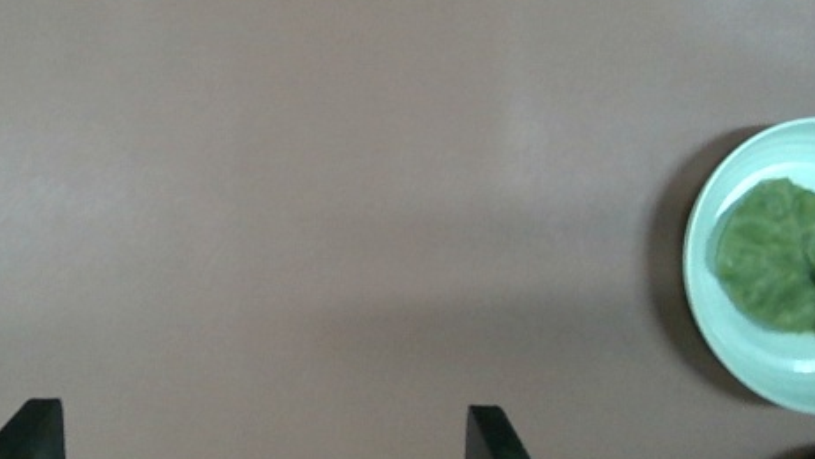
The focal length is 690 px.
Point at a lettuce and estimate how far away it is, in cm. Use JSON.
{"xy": [794, 256], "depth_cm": 46.9}
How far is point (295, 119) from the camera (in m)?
0.47
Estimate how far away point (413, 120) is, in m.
0.47
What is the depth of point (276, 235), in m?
0.46
